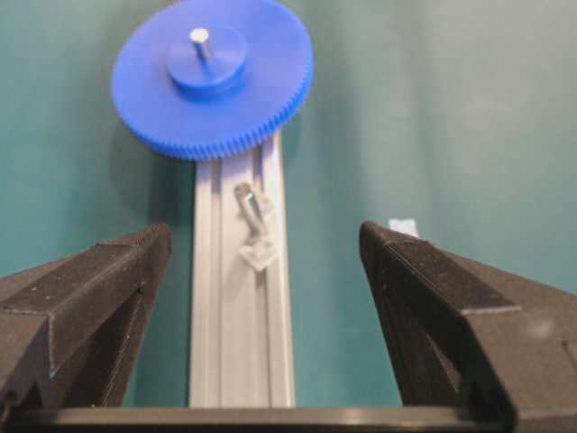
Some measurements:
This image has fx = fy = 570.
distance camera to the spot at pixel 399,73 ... 47.1 centimeters.
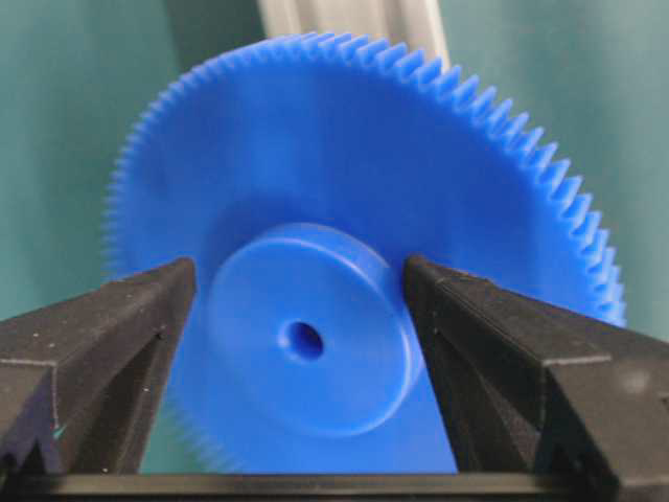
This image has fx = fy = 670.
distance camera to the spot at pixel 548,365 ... 9.3 centimeters.
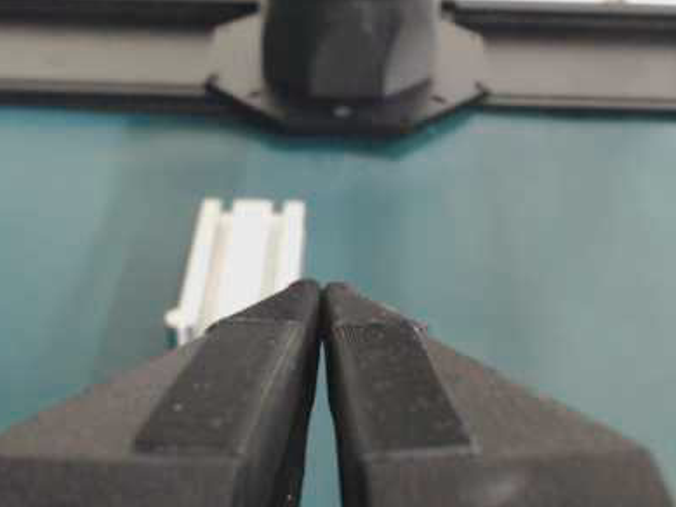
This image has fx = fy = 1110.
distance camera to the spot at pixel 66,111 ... 85.5 centimeters.
